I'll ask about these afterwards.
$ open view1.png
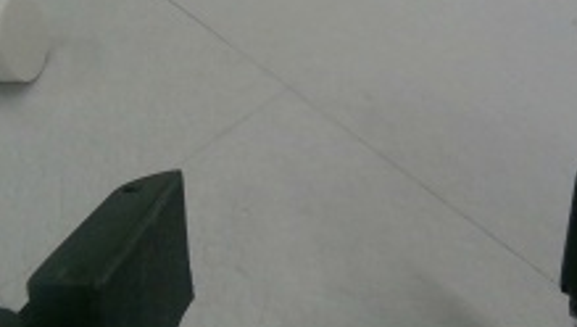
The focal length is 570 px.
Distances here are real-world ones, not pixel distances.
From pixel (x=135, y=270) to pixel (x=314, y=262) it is 2.5 in.
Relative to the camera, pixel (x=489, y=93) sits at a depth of 6.5 in.
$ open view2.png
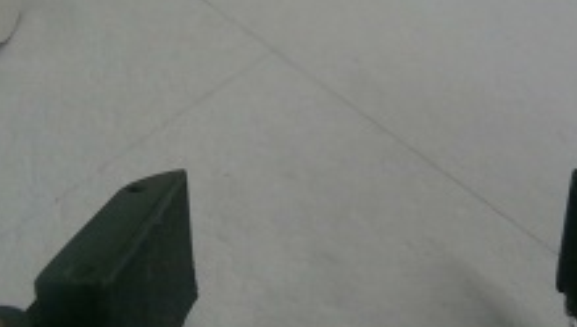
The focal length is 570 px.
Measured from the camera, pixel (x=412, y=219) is 5.0 in away.
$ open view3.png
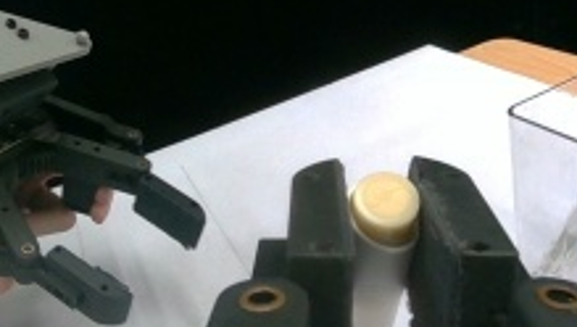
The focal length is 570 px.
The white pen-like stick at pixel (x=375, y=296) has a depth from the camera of 4.1 in.
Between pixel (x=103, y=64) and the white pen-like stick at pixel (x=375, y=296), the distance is 44.4 in.
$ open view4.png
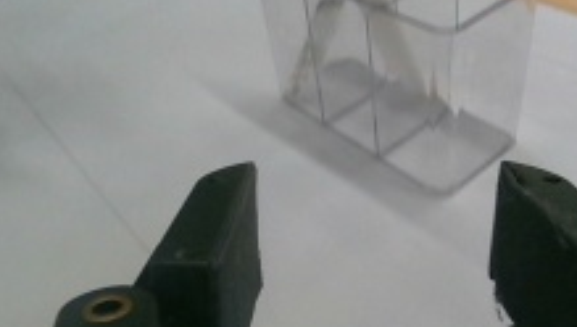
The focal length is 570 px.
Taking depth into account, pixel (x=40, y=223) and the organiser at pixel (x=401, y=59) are 7.6 in apart.
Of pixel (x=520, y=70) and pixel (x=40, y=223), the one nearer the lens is pixel (x=520, y=70).
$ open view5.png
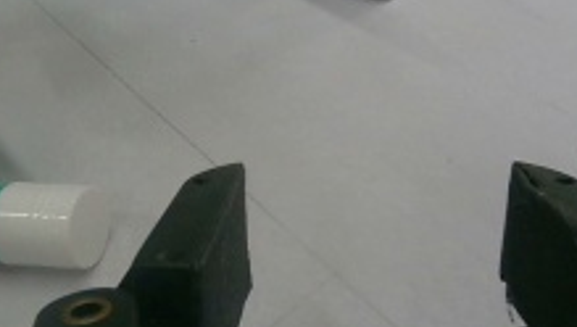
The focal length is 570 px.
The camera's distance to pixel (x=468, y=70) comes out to 9.0 in.
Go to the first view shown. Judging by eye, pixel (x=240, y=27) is 7.4 in from the camera.
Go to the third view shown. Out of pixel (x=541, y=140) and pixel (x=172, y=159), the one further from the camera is pixel (x=172, y=159).
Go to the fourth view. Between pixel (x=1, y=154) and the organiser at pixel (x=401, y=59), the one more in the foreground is the organiser at pixel (x=401, y=59).
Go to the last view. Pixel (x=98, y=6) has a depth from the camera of 11.5 in.
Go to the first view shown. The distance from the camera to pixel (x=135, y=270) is 3.0 in.
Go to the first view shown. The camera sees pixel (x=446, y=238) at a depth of 5.3 in.
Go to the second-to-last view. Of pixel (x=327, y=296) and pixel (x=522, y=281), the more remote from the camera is pixel (x=327, y=296).
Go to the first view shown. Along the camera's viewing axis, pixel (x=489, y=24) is 7.2 in out.
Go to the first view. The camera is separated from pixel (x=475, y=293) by 5.0 in.
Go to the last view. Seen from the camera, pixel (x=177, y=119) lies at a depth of 9.0 in.
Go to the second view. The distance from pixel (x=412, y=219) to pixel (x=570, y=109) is 2.2 in.
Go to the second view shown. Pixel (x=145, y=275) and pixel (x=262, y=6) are 4.6 in apart.
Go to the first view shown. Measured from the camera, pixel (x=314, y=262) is 5.3 in away.
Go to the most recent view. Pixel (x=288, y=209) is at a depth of 7.5 in.
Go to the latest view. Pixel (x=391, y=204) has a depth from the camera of 7.4 in.
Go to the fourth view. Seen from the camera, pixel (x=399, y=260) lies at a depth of 9.3 in.
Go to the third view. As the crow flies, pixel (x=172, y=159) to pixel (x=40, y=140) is 9.3 in.
